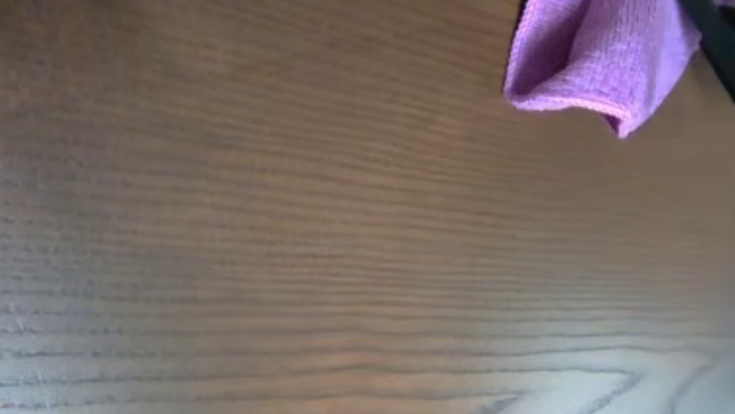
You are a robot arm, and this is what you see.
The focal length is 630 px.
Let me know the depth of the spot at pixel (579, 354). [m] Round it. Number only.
0.33
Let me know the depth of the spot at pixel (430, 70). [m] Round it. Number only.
0.24
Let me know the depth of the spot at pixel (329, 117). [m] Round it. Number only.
0.22
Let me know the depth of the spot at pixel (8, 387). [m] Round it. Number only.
0.19
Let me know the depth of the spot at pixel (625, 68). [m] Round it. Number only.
0.26
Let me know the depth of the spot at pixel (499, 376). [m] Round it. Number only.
0.30
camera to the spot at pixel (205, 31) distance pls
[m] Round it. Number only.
0.20
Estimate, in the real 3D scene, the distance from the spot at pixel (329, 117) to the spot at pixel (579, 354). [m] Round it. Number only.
0.20
